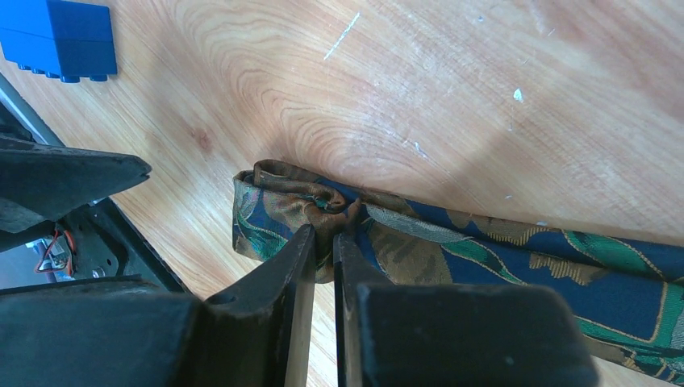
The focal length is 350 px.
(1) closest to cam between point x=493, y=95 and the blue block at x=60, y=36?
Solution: Point x=493, y=95
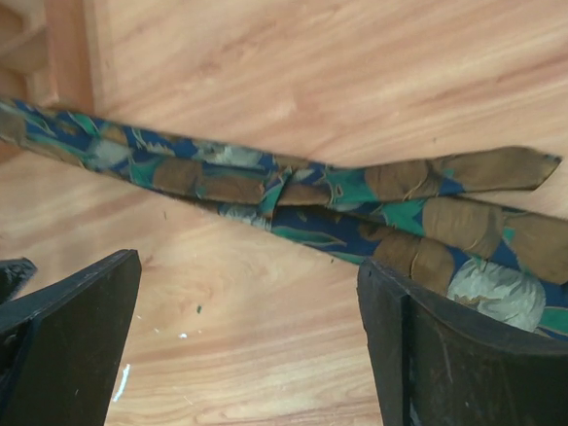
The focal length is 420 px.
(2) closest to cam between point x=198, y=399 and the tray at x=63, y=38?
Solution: Point x=198, y=399
